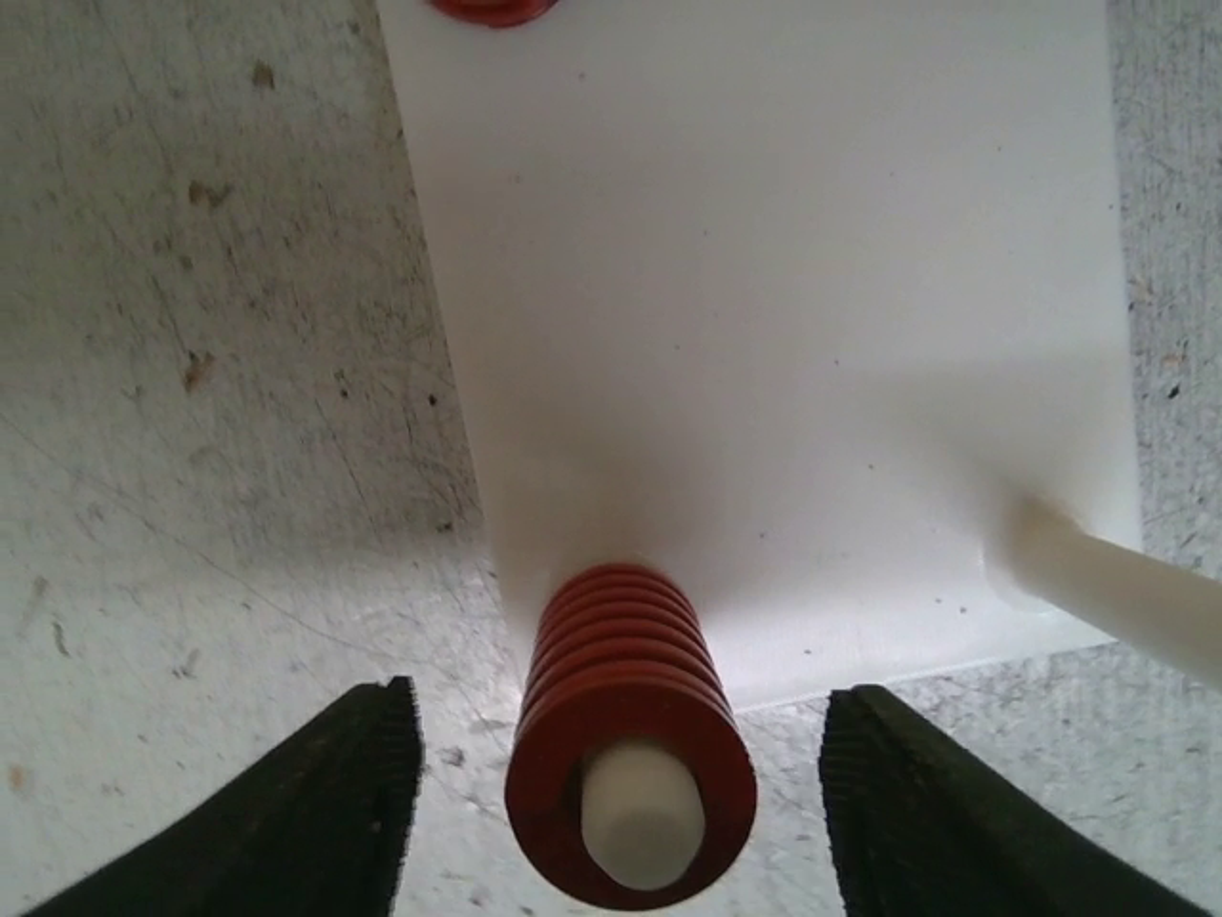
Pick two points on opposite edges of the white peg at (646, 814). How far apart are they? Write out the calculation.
Actual span: about 1.4 cm
Opposite edges: (581, 814), (703, 814)
Span in the image = 703 - 581 = 122 px
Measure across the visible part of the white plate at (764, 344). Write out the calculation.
Actual span: about 12.2 cm
Opposite edges: (454, 362), (1128, 314)
Span in the image = sqrt((1128 - 454)^2 + (362 - 314)^2) = 676 px
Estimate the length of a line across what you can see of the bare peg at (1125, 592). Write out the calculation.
Actual span: about 1.3 cm
Opposite edges: (1106, 631), (1144, 556)
Span in the image = sqrt((1144 - 1106)^2 + (631 - 556)^2) = 84 px
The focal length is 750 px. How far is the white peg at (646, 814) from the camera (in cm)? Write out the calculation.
Distance from the camera = focal length * actual span / span in the image = 750 * 1.4 / 122 = 8.6 cm
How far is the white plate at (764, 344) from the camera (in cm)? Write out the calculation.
Distance from the camera = focal length * actual span / span in the image = 750 * 12.2 / 676 = 13.5 cm
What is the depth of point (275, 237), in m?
0.137
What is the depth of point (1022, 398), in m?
0.133
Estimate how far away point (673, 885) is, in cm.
8.5
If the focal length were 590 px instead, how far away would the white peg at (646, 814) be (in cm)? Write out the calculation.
Distance from the camera = focal length * actual span / span in the image = 590 * 1.4 / 122 = 6.8 cm
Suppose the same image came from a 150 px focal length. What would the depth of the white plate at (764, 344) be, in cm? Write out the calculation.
Distance from the camera = focal length * actual span / span in the image = 150 * 12.2 / 676 = 2.7 cm
